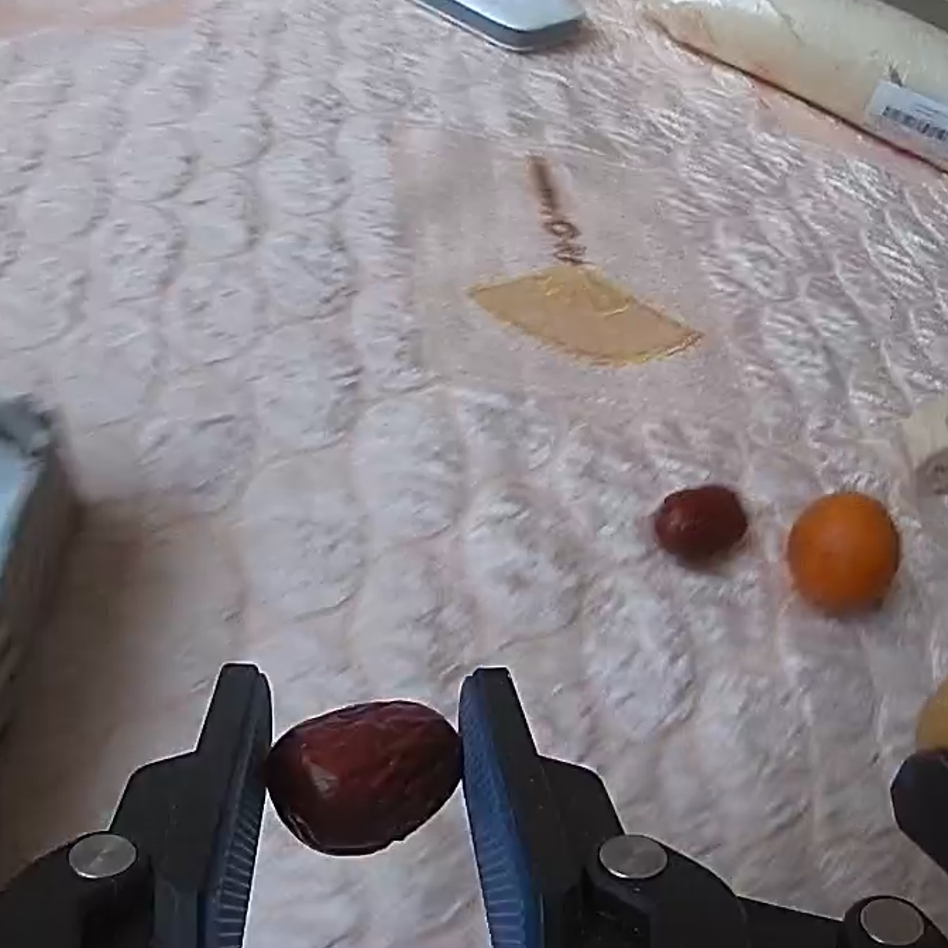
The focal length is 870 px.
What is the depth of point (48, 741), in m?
0.175
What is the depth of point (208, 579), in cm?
20.1
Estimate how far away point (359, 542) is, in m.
0.212
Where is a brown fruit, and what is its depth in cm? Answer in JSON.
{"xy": [359, 775], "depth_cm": 10.7}
